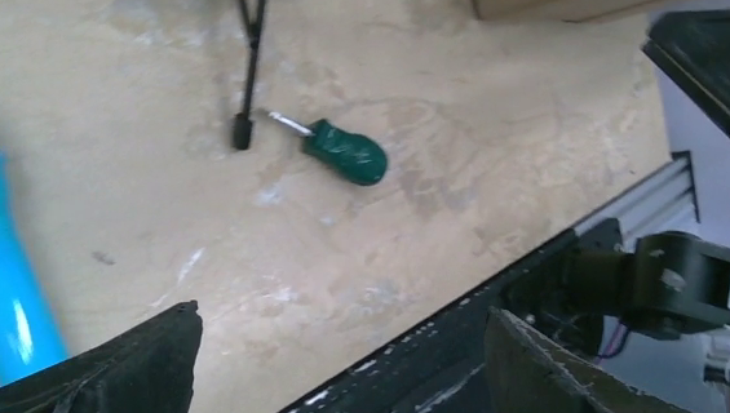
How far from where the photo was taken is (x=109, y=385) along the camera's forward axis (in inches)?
3.65

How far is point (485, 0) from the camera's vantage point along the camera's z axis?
47.4 centimetres

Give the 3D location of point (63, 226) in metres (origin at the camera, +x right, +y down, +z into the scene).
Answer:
(-0.163, 0.011, 0.300)

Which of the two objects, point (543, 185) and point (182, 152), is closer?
point (182, 152)

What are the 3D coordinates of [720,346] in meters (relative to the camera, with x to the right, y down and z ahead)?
(0.491, 0.194, 0.747)

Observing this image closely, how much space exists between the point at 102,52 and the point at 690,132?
27.03 inches

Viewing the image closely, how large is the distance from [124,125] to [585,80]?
0.47m

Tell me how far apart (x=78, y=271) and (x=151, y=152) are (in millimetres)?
78

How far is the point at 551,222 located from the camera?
55.6cm

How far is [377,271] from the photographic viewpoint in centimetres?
42.6

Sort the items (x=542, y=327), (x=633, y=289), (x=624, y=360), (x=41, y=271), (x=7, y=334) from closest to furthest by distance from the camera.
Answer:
1. (x=7, y=334)
2. (x=41, y=271)
3. (x=633, y=289)
4. (x=542, y=327)
5. (x=624, y=360)

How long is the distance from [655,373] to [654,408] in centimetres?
68.0

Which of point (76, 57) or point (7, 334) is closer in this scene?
point (7, 334)

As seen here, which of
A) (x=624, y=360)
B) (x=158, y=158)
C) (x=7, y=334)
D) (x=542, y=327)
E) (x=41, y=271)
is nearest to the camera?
(x=7, y=334)

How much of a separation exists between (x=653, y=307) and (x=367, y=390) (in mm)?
242

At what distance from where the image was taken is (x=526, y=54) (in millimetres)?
536

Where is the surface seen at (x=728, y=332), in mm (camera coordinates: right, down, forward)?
(294, 102, 438)

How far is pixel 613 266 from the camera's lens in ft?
1.65

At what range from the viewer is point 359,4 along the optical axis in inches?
16.53

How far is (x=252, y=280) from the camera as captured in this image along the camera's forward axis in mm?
365

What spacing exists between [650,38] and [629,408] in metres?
0.21

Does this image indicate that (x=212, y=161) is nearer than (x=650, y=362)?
Yes

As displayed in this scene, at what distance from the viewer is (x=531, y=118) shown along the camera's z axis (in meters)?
0.54
